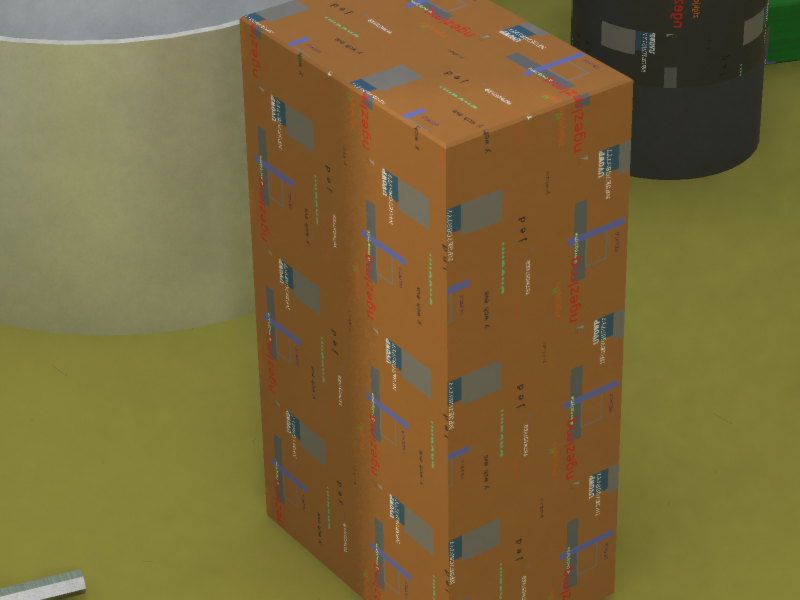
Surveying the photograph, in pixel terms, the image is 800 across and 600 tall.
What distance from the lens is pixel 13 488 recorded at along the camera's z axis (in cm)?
80.1

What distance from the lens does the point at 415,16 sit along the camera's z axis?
69.2 centimetres

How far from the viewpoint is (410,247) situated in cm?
65.8

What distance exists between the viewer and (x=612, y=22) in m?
0.939

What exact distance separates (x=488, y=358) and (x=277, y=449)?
0.378 ft

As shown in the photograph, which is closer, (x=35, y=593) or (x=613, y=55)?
(x=35, y=593)

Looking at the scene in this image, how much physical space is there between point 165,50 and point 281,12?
131 millimetres

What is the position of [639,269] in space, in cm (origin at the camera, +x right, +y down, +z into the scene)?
(8.7, -1.1, 90.9)

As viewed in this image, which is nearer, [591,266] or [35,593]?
[591,266]

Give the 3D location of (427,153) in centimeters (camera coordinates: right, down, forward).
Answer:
(0.7, -3.7, 63.6)

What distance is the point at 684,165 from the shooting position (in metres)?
0.962

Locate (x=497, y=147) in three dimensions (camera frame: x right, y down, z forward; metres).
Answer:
(0.025, -0.039, 0.639)

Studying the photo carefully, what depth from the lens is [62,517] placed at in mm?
787

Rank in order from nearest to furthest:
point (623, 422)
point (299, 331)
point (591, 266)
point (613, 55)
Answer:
point (591, 266), point (299, 331), point (623, 422), point (613, 55)

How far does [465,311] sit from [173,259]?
8.95 inches

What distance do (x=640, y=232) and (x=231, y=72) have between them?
0.184 metres

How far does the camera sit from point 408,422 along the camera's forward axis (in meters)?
0.690

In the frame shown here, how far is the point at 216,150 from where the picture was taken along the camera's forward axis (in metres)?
0.846

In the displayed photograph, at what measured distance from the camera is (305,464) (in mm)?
751

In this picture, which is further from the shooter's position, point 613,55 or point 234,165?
point 613,55

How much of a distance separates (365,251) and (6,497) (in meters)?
0.183

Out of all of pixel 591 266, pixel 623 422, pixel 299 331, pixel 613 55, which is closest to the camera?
pixel 591 266

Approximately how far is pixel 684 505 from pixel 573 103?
0.187m
